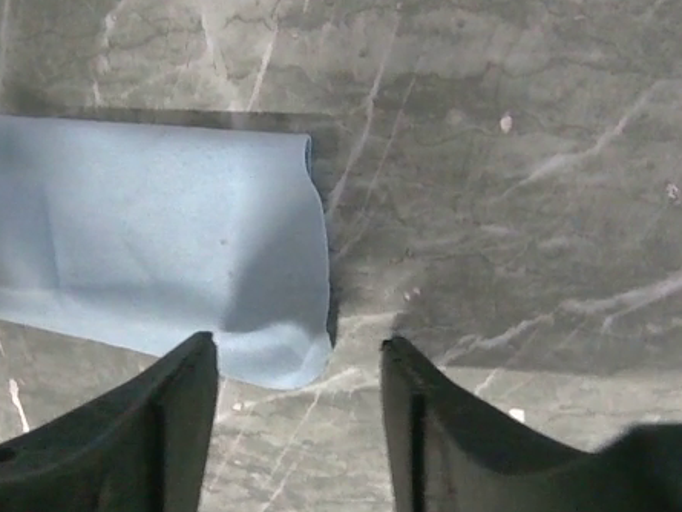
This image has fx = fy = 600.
Prompt: From this vantage point, how far off is the surface at 65,111?
Response: approximately 0.143 metres

Prompt: How far is the surface at 6,471 from where the picture was taken?
Response: approximately 0.064 metres

Prompt: Which one is deeper in the image, the surface at 489,463 or the surface at 180,137?
Response: the surface at 180,137

Prompt: Between the surface at 127,9 and the surface at 449,368, what's closest to the camera?
Response: the surface at 127,9

Prompt: Compute the norm of the vector from the surface at 180,137 to the surface at 449,368.
Response: approximately 0.085 metres

Prompt: Tell me the distance from the camera to the surface at 428,480.
Response: approximately 0.086 metres

